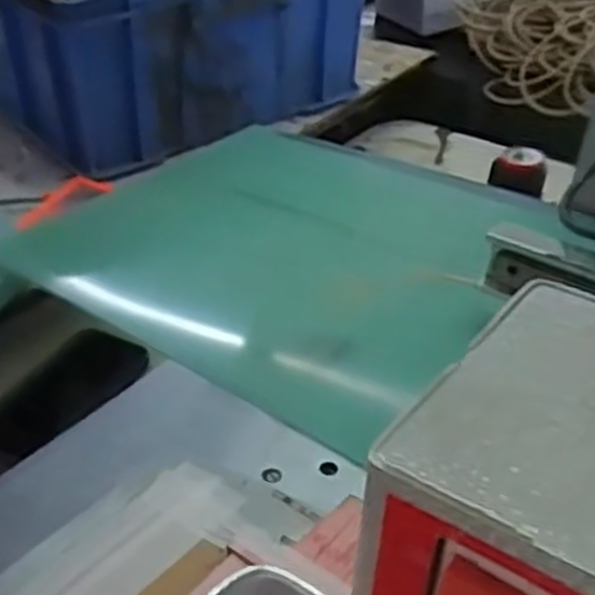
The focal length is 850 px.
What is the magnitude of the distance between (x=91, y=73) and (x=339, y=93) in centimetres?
29.5

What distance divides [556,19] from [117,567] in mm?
862

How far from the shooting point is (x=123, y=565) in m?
0.377

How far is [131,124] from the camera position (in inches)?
31.84

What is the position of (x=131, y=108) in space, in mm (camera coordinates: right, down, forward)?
(-155, -174, 800)

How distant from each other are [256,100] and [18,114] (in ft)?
0.785

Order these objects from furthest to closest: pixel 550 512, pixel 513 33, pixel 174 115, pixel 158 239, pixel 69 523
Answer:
pixel 513 33 > pixel 174 115 > pixel 158 239 > pixel 69 523 > pixel 550 512

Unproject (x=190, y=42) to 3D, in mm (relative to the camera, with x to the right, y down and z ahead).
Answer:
(-100, -231, 805)

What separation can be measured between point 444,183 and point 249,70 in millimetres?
240

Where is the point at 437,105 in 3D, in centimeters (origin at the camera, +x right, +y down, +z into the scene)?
(16.0, -22.2, 106.9)

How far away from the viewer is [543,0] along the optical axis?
41.58 inches

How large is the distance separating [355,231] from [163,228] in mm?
147

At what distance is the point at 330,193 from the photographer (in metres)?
0.704

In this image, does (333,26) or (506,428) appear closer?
(506,428)

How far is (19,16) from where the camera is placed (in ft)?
2.539

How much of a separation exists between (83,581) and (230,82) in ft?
1.920

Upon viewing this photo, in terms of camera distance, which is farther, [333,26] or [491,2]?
[491,2]

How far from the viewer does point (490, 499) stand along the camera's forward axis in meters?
0.103

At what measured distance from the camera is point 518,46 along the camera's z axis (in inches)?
40.29

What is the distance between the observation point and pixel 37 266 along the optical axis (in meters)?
0.647

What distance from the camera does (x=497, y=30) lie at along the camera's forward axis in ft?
3.414

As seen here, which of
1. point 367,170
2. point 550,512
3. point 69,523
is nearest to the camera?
point 550,512

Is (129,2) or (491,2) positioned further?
(491,2)
